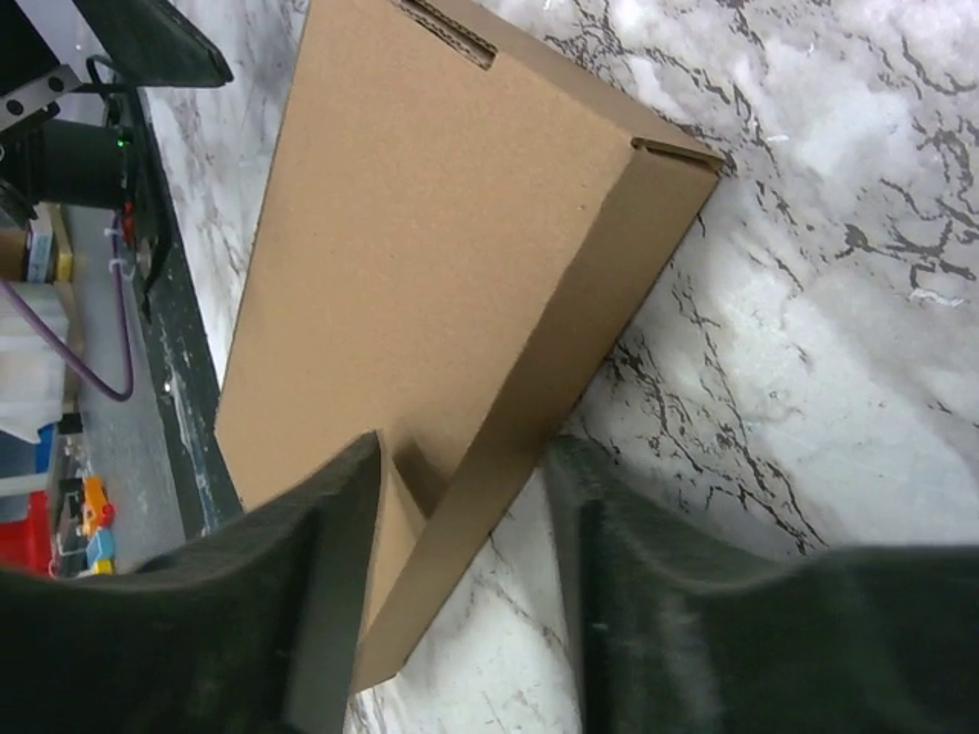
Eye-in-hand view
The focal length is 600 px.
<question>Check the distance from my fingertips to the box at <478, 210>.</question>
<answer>5.7 cm</answer>
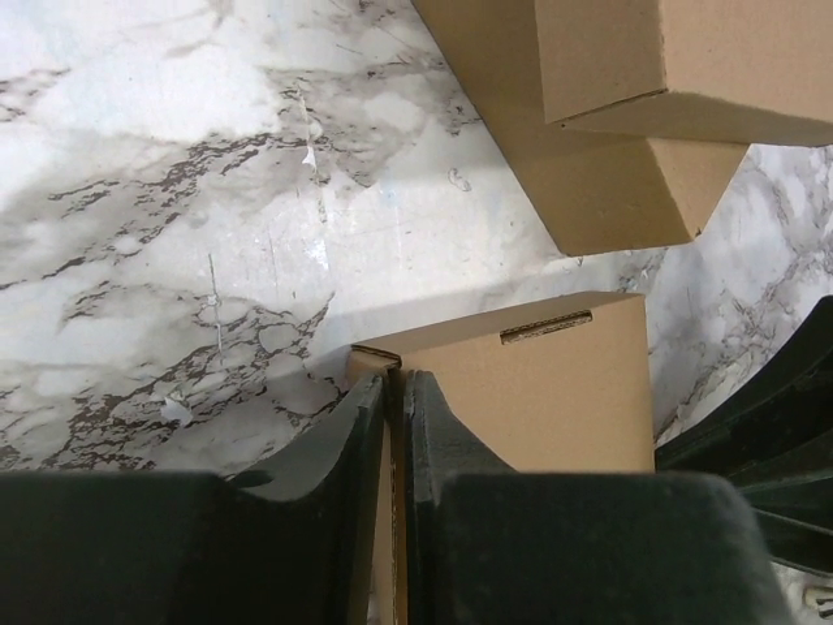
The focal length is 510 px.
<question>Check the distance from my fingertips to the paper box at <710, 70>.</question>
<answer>11.2 cm</answer>
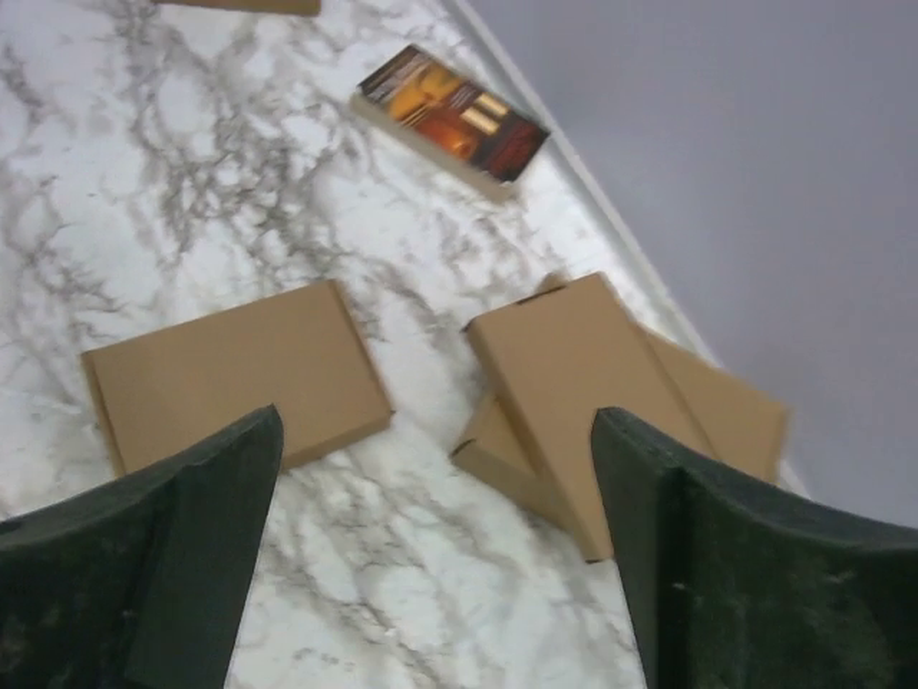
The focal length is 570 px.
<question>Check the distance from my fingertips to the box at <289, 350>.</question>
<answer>33.5 cm</answer>
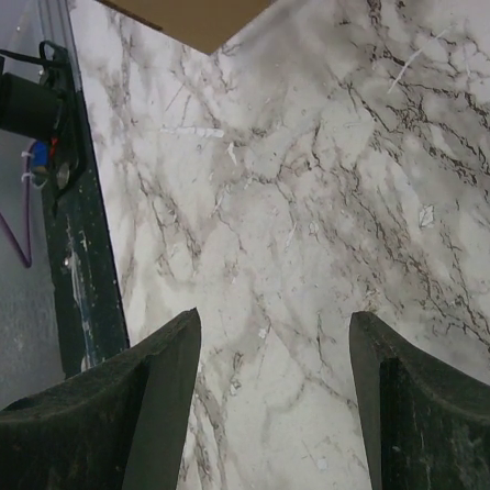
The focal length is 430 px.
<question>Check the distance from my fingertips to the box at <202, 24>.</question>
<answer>20.0 cm</answer>
